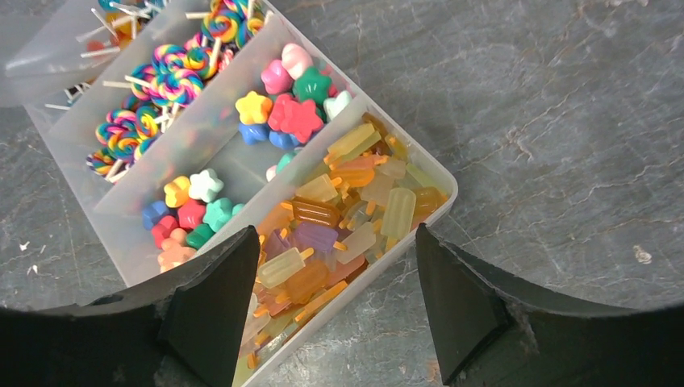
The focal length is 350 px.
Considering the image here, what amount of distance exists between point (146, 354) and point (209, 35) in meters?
0.225

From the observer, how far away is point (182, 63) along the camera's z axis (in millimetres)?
243

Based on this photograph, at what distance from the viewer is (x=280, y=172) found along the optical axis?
0.628ft

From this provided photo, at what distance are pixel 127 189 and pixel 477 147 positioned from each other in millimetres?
226

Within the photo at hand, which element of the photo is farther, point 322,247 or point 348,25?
point 348,25

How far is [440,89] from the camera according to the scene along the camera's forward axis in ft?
0.739

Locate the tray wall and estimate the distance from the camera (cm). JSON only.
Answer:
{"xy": [350, 289], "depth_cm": 19.1}

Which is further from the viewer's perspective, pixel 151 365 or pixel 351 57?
pixel 351 57

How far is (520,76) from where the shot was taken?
21.3 centimetres

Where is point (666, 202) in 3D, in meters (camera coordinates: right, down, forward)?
(0.174, 0.004, 0.184)

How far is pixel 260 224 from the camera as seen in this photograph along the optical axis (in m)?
0.208

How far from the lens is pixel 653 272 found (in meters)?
0.181

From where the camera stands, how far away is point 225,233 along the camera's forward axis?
202 mm

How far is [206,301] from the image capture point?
0.090 metres

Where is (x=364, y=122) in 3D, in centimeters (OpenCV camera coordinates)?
(1.3, -4.0, 19.3)

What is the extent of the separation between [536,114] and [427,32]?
8.9 cm

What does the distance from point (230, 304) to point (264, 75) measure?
0.159 m

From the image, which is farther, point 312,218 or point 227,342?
point 312,218
